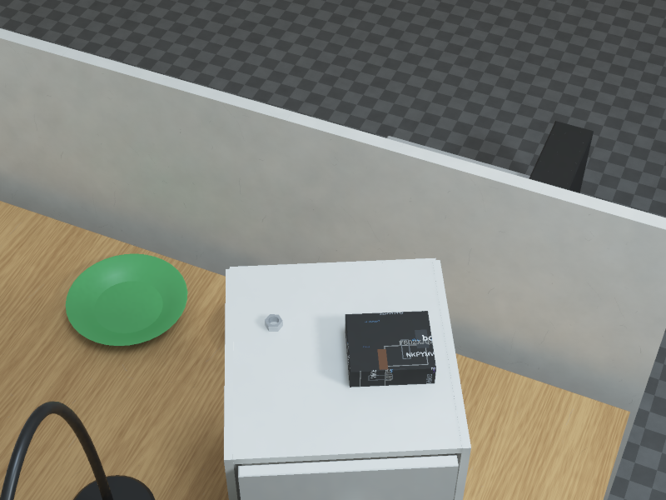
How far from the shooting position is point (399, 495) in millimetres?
1083

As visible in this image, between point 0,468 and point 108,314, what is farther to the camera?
point 108,314

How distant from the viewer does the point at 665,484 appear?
101.05 inches

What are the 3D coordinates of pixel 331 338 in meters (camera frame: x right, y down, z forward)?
(-0.001, 0.090, 1.139)

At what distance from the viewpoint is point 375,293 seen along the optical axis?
3.873ft

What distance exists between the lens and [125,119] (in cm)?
165.0

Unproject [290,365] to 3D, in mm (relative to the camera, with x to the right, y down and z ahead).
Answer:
(-42, 114, 1116)

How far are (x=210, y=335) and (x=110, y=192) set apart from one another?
30.5cm

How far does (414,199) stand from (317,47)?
2.248m

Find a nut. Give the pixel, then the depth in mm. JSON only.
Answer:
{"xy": [271, 319], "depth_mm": 1151}

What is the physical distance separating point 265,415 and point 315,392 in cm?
5.4

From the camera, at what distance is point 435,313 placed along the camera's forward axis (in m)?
1.162

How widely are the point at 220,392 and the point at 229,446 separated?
0.541m

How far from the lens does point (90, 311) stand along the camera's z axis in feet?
5.520

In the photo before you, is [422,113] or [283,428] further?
[422,113]

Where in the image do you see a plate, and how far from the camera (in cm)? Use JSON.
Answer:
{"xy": [126, 299], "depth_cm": 170.1}

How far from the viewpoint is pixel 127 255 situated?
5.697ft

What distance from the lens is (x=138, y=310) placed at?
5.534 ft

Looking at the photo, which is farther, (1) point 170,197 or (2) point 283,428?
(1) point 170,197
